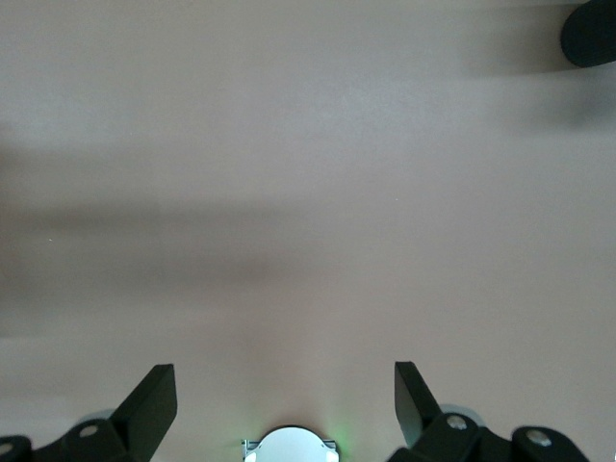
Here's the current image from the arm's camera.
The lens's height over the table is 25.3 in.
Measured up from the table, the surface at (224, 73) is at 0.0 in.
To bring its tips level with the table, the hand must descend 19.6 in.
